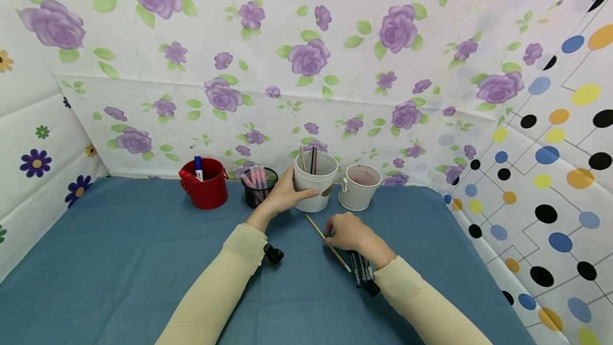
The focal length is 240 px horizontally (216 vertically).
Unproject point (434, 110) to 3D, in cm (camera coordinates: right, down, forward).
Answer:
(33.1, -18.3, 61.5)

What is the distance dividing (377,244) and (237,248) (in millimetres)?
254

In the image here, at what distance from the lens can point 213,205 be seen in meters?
0.607

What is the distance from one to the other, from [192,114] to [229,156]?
14.6 cm

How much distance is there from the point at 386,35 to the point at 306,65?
0.175 metres

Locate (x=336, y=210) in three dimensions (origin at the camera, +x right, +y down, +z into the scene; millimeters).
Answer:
(78, 116, 660)

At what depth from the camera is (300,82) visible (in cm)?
53.4

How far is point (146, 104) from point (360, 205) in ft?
1.946

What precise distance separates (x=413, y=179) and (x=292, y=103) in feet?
1.554

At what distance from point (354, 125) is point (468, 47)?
0.299 meters

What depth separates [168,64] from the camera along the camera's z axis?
0.478 meters

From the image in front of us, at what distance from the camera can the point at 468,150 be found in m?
0.648

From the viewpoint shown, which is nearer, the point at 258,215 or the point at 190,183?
the point at 258,215

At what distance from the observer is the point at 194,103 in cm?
54.1

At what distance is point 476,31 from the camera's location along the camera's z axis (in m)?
0.496

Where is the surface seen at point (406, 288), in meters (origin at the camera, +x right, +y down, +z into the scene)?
(0.154, 0.201, 0.372)

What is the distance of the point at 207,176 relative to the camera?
57.8cm

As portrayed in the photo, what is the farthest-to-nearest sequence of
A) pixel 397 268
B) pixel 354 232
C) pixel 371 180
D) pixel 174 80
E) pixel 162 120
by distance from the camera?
pixel 371 180, pixel 162 120, pixel 174 80, pixel 354 232, pixel 397 268

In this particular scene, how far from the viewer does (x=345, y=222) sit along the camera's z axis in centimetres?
48.0

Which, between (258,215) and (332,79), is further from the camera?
(332,79)

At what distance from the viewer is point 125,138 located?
57.2 centimetres

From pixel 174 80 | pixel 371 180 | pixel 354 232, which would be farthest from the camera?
pixel 371 180
